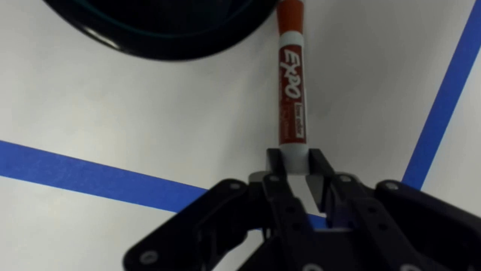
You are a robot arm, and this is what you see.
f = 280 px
**Ignore everything else; how wide is the red-brown label, in centimetres? Return JSON.**
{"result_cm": 1.5}

**So how far away from us is the red-brown label in this picture, in centimetres? Return JSON.**
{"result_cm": 17.6}

**How far from the camera would you say the marker is, in centimetres? Return JSON.**
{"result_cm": 16.6}

